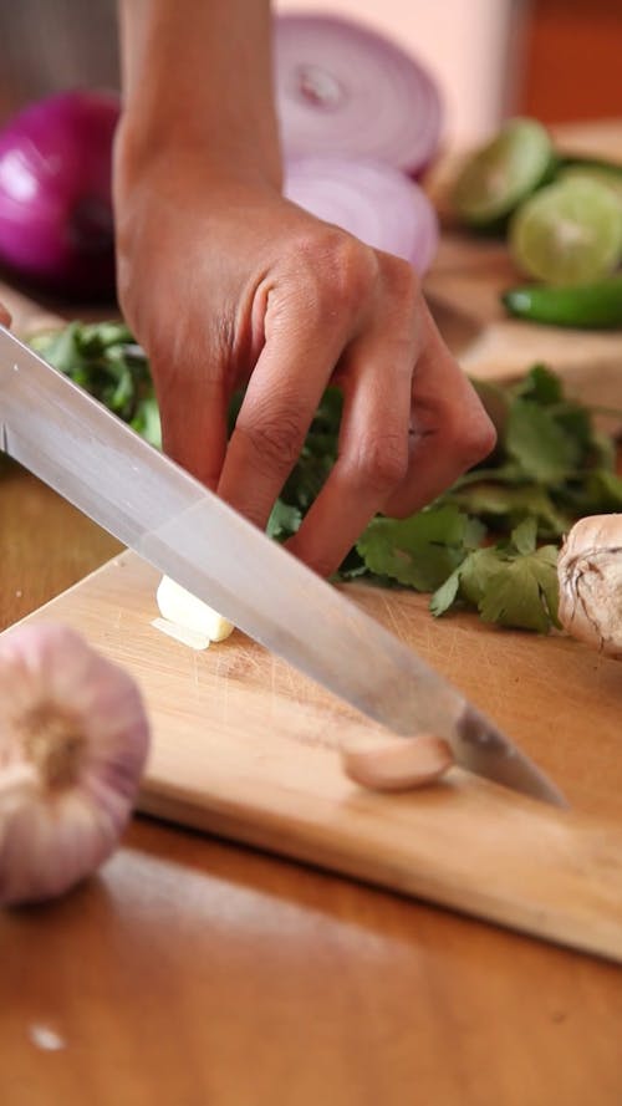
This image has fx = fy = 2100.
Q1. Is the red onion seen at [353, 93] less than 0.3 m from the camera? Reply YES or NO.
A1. NO

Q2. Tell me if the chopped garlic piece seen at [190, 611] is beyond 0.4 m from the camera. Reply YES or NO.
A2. YES

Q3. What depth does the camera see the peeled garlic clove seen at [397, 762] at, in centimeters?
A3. around 46.9 cm

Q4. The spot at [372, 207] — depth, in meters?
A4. around 0.730 m

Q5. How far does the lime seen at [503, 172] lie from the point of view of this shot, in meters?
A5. around 0.801 m

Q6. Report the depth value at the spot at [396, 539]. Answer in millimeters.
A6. around 553 mm

